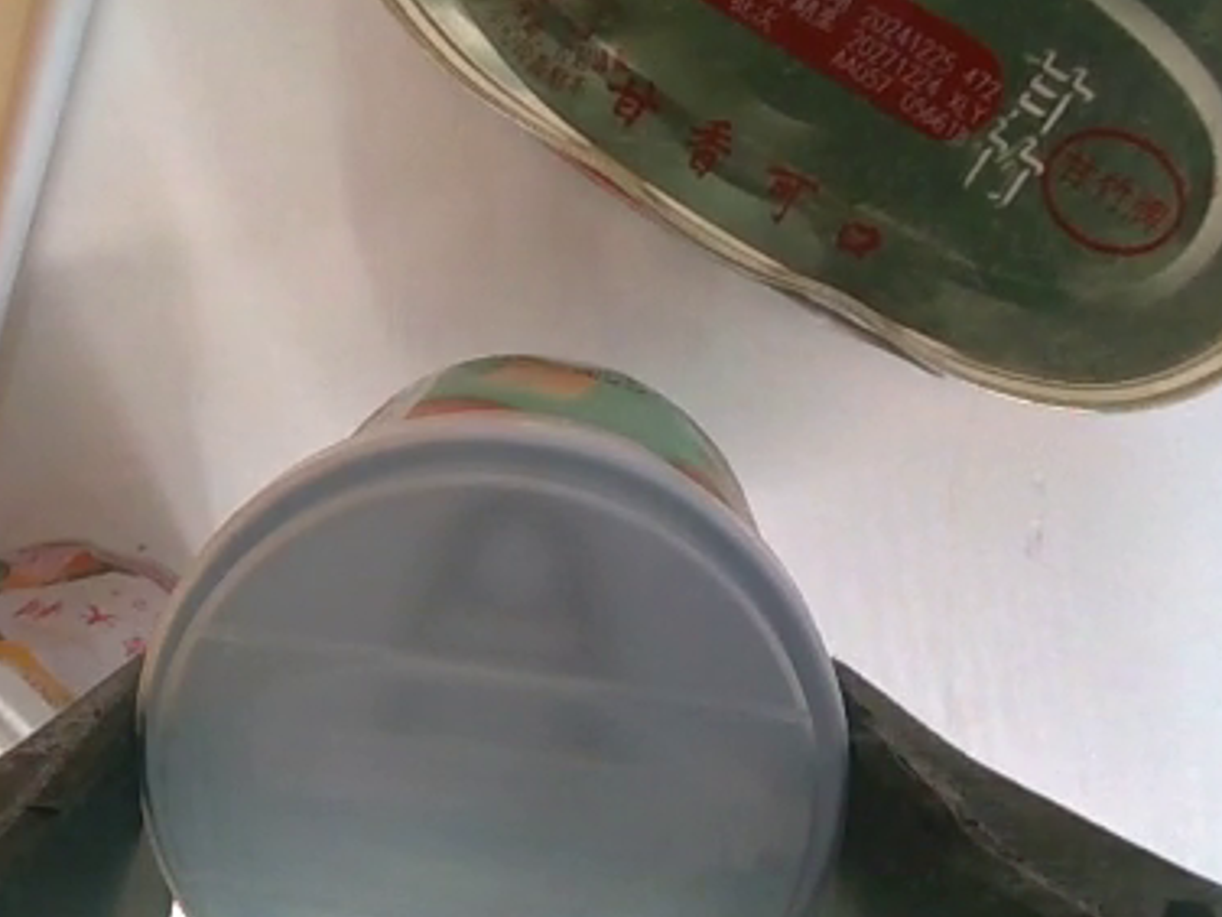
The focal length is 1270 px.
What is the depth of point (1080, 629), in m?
0.222
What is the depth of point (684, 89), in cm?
17.6
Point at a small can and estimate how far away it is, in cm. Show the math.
Position in the image: (492, 707)
Edge pixels: (187, 908), (791, 584)
Apparent size = √((791 - 187)² + (908 - 584)²) = 685 px
Actual size ≈ 6.3 cm
Distance from the camera = focal length × actual size / apparent size = 1270 × 6.3 / 685 = 11.7 cm
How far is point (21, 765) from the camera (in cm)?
10.7
